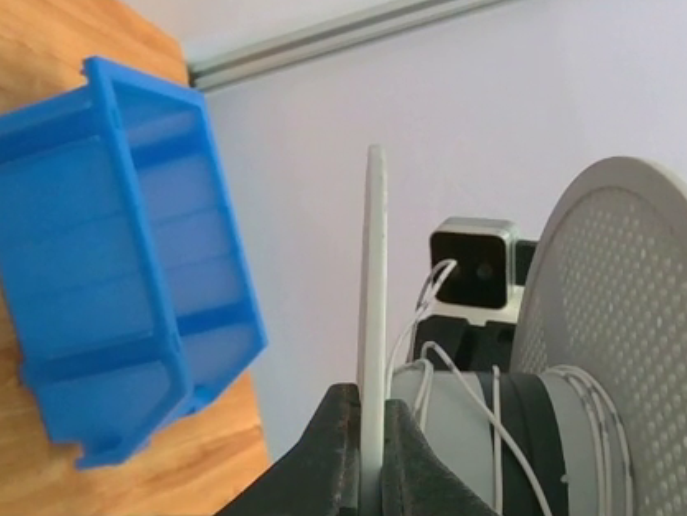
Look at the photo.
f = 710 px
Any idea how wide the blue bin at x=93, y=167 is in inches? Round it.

7 inches

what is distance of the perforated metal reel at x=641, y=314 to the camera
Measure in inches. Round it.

6 inches

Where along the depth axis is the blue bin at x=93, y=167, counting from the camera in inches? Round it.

17 inches

